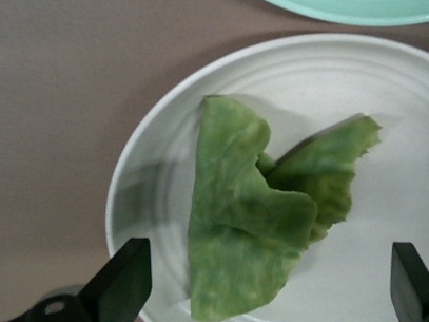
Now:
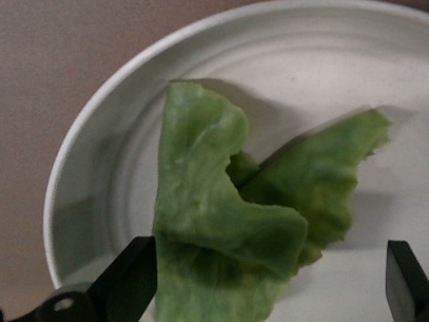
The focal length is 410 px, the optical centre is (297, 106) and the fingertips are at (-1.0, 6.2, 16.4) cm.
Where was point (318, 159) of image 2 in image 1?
[324, 157]
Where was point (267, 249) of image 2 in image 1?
[285, 228]
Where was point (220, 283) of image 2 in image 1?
[246, 258]
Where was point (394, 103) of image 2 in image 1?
[383, 111]
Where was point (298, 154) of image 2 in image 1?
[308, 153]
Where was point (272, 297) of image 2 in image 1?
[287, 269]
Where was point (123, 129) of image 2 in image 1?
[167, 136]
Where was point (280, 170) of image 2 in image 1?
[293, 166]
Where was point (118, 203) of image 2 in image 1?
[160, 194]
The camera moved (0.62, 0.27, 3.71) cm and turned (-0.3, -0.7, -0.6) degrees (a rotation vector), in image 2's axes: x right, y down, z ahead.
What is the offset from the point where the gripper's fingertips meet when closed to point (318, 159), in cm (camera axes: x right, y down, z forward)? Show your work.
Same point in image 1: (324, 157)
Lens distortion: small
With the camera's turn undone = (324, 157) rotated by (0.3, 0.7, 0.6) degrees = (328, 155)
Parallax in x = 328 - 318 = 10 px
Pixels from centre = 328 - 297 = 31 px
Depth = (focal length * move right - pixels from centre * move ahead) / parallax = (410 * 0.62 - 31 * 3.71) / 10 = (254.2 - 115.01) / 10 = 139.19 / 10 = 13.9 cm
Right of the camera = (x - centre x) * depth / focal length = (318 - 297) * 13.9 / 410 = 0.7 cm
Down from the camera = (y - centre y) * depth / focal length = (159 - 106) * 13.9 / 410 = 1.8 cm
Offset = (right, down, depth) - fingertips = (0.7, 1.8, 13.9) - (-1.0, 6.2, 16.4) = (1.7, -4.4, -2.5) cm
If I closed now, would that point be between the fingertips? no
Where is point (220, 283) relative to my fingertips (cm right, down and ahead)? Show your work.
Same point in image 1: (246, 258)
Lens distortion: small
With the camera's turn undone = (246, 258) rotated by (0.3, 0.7, 0.6) degrees = (250, 255)
Parallax in x = 250 - 220 = 30 px
Pixels from centre = 250 - 297 = -47 px
Depth = (focal length * move right - pixels from centre * move ahead) / parallax = (410 * 0.62 - (-47) * 3.71) / 30 = (254.2 - (-174.37)) / 30 = 428.57 / 30 = 14.3 cm
Right of the camera = (x - centre x) * depth / focal length = (220 - 297) * 14.3 / 410 = -2.7 cm
Down from the camera = (y - centre y) * depth / focal length = (283 - 106) * 14.3 / 410 = 6.2 cm
Offset = (right, down, depth) - fingertips = (-2.7, 6.2, 14.3) - (-1.0, 6.2, 16.4) = (-1.7, 0.0, -2.1) cm
If I closed now, would that point be between the fingertips? yes
